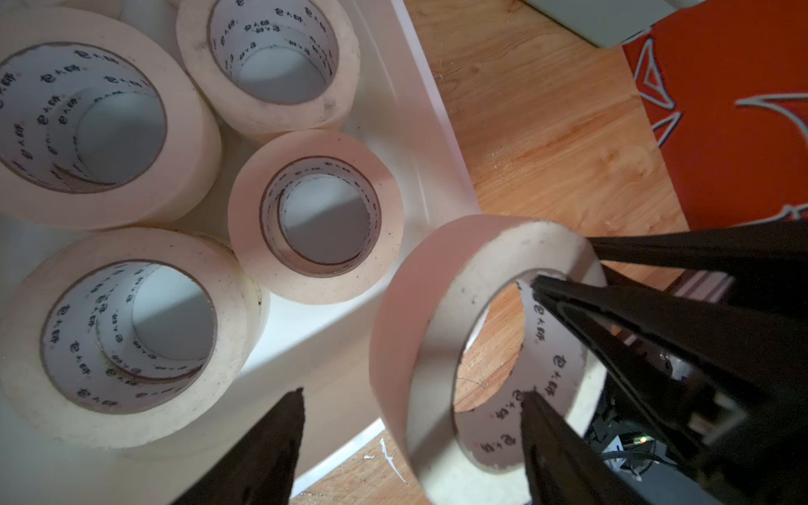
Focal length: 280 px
Input: Check whether the end effector's approach axis comes within 3 centimeters of the tape at (464, 460).
Output: No
